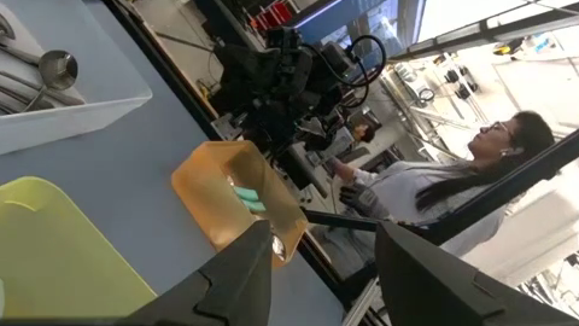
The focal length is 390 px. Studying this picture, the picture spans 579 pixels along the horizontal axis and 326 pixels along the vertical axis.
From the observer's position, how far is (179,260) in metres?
0.403

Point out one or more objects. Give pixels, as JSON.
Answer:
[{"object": "person", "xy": [468, 172]}]

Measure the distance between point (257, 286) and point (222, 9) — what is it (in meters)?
1.124

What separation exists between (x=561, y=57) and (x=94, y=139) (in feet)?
14.268

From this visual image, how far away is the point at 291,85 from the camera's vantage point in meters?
0.579

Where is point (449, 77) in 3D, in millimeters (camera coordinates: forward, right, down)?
(4202, 1717, -914)

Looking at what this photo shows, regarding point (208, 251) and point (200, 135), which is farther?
point (200, 135)

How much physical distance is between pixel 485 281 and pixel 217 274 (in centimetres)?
4.9

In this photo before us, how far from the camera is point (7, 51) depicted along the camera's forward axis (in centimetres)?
36.9

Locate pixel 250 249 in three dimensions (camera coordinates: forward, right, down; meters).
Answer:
(0.085, -0.009, 0.019)

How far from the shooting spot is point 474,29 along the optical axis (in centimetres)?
348.1

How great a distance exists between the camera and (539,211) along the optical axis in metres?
3.866

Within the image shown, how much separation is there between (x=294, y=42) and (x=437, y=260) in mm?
567

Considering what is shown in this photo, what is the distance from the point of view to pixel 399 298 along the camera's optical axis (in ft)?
0.285

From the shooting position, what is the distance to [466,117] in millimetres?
4153

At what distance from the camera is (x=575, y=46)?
136.79 inches

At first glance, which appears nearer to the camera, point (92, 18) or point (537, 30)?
point (92, 18)

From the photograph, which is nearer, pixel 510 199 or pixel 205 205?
pixel 205 205
